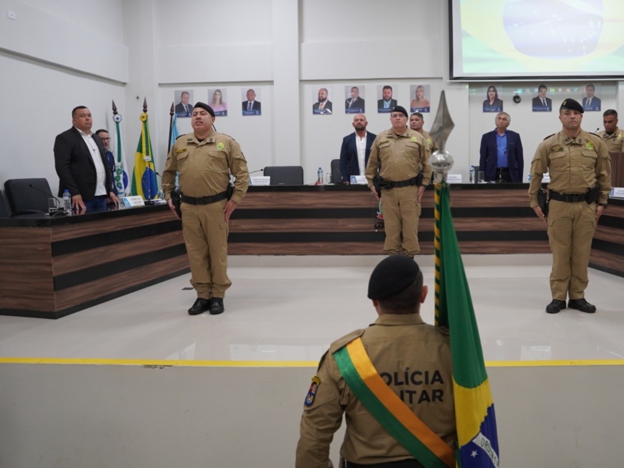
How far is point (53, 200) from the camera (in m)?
4.195
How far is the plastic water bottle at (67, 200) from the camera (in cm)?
439.8
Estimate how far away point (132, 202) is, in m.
4.883
